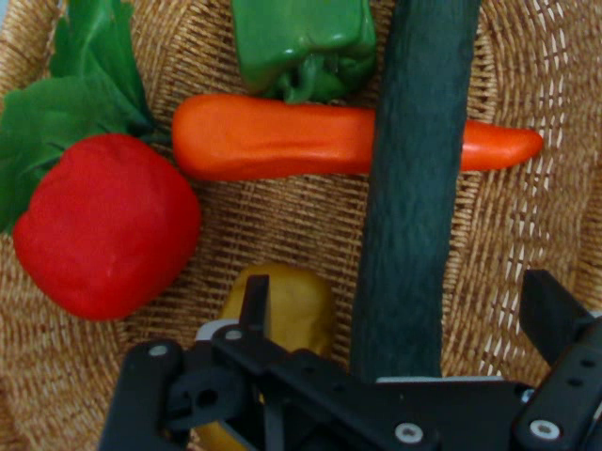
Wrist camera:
point (x=457, y=140)-point (x=35, y=302) closer to camera: point (x=457, y=140)
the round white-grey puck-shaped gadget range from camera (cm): can't see any round white-grey puck-shaped gadget
farther one between the cucumber seen at (x=414, y=189) and point (x=154, y=404): cucumber seen at (x=414, y=189)
tomato (x, y): (x=103, y=225)
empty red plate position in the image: not in frame
camera range to point (x=543, y=256) (cm): 25.8
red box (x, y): not visible
